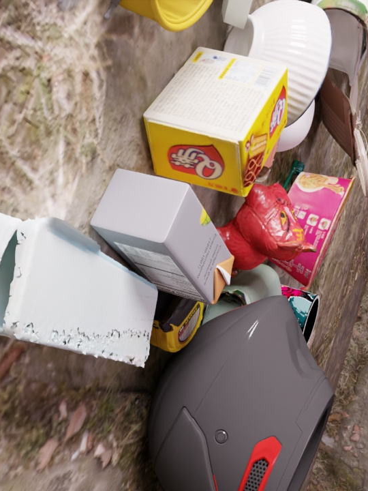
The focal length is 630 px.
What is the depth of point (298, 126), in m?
0.774
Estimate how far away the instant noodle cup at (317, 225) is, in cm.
90.4
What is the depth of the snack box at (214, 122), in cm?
50.9
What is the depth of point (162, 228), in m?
0.468
